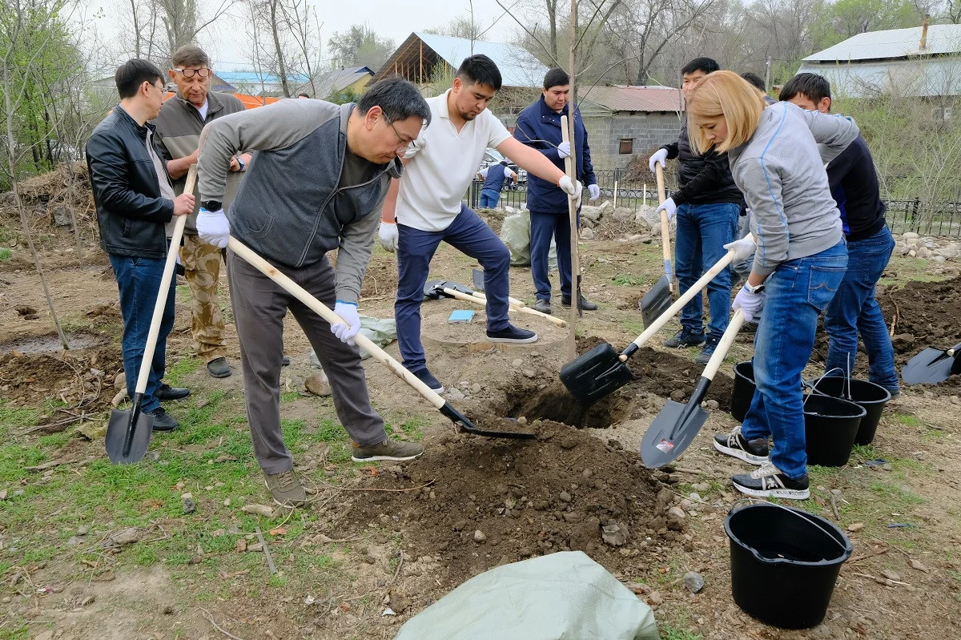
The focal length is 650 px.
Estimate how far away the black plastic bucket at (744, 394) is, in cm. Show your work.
Edge pixels: (745, 361), (741, 421)
Actual span ≈ 36.6 cm
Apparent span = √((745 − 741)² + (421 − 361)²) = 60 px
Distance = focal length × actual span ÷ apparent span = 650 × 36.6 ÷ 60 = 396.5 cm
